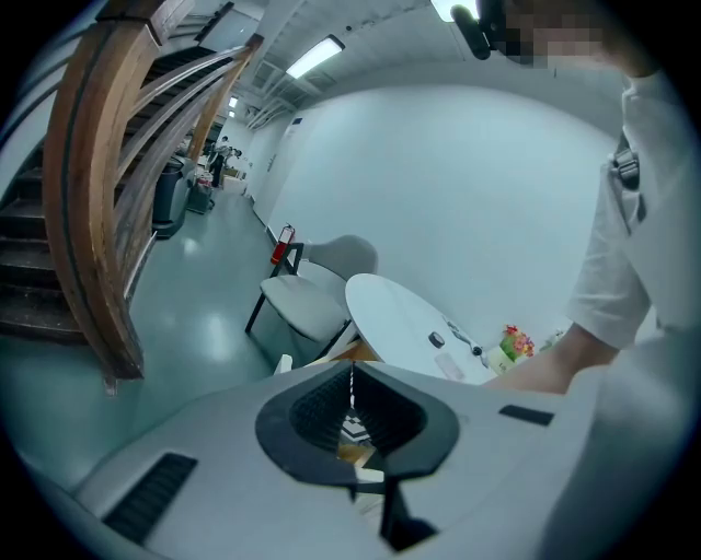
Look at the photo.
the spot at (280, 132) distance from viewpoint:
2.585 meters
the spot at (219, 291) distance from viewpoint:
1.056 meters
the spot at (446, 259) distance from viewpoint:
0.753 meters
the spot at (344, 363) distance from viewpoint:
0.099 meters
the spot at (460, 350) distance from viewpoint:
0.486 meters
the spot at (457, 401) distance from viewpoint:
0.053 meters
